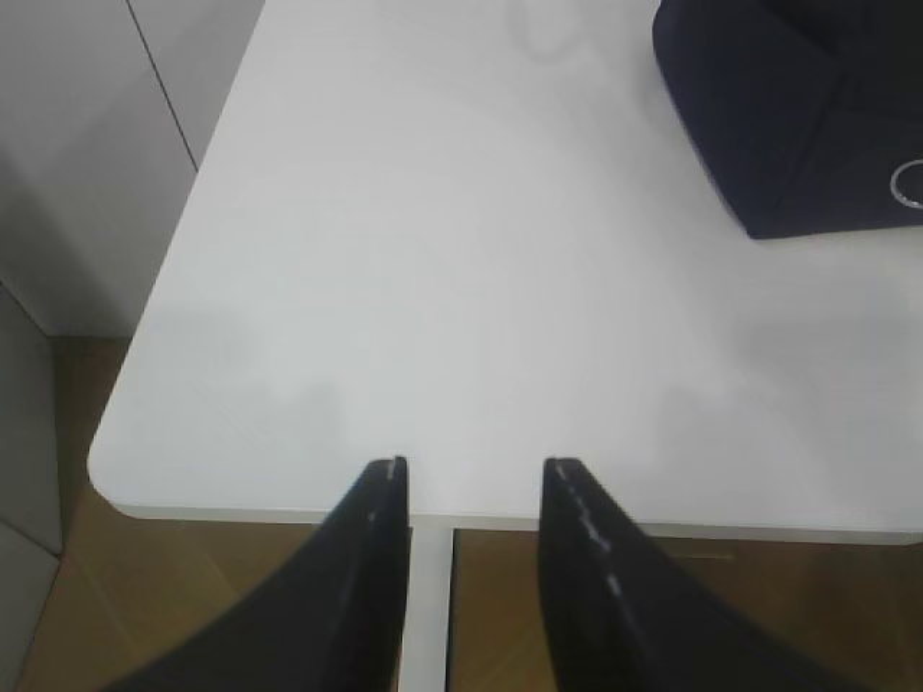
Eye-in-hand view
Projected onto the approach axis, the distance from the fingertips to the lunch bag at (x=786, y=101) comes to 295 mm.
The lunch bag at (x=786, y=101) lies to the gripper's right.
